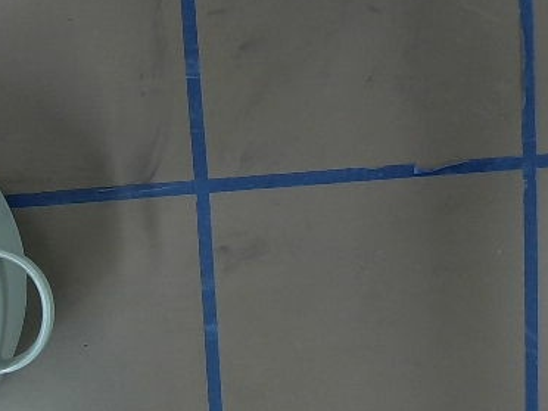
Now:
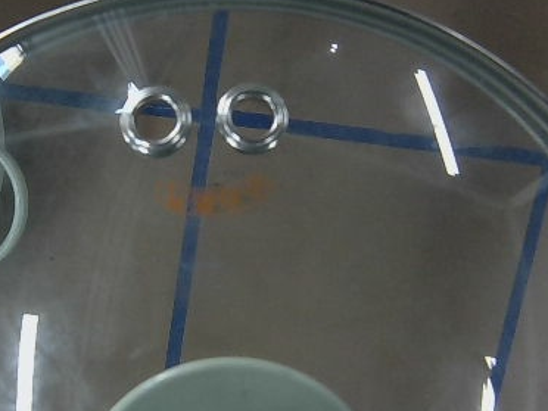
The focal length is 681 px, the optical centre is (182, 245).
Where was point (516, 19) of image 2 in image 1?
[463, 45]
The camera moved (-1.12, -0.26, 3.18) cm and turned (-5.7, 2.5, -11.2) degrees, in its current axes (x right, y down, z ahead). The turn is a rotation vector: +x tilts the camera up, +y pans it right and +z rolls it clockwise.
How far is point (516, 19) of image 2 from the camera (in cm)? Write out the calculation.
Match in image 1: (463, 45)
Lens distortion: small
Without the rotation = (463, 45) rotated by (5.7, -2.5, 11.2) degrees = (477, 31)
Disparity in x = 477 - 516 = -39 px
Pixels from centre = 477 - 182 = 295 px
Depth = (focal length * move right - pixels from centre * move ahead) / disparity = (681 * (-1.12) - 295 * 3.18) / (-39) = (-762.72 - 938.1) / (-39) = -1700.82 / (-39) = 43.6 cm
